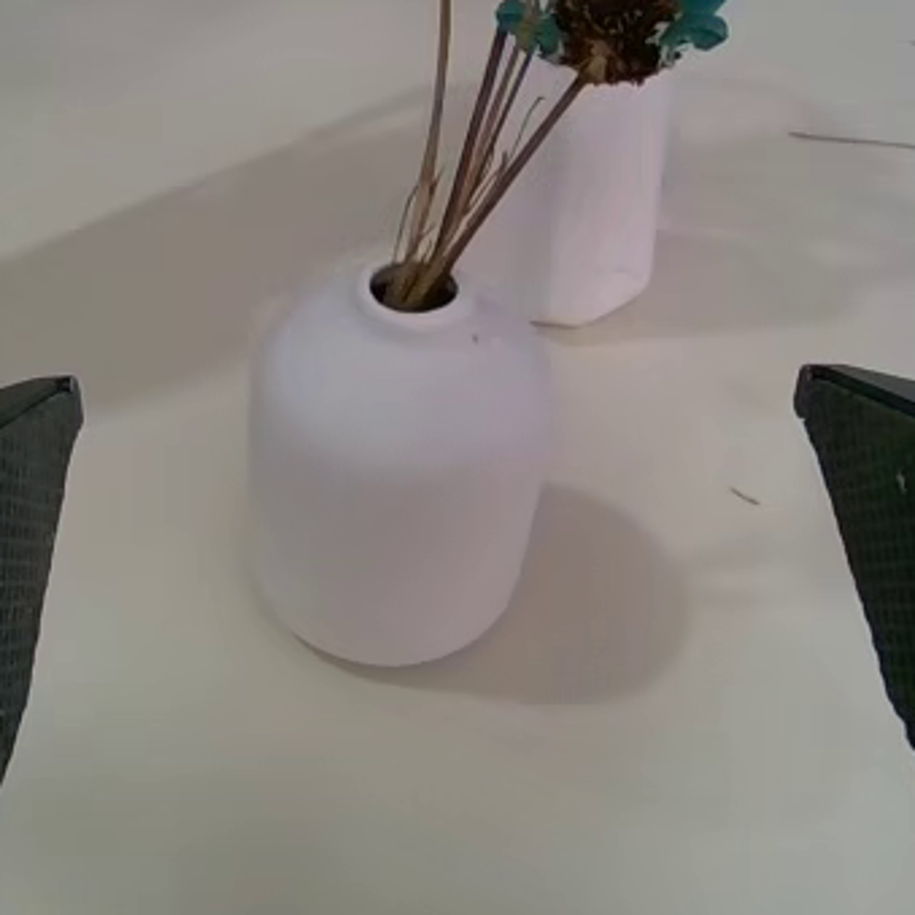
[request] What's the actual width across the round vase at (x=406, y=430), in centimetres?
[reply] It measures about 6.8 cm.
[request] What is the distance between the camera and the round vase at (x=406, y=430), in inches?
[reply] 8.7 in from the camera.
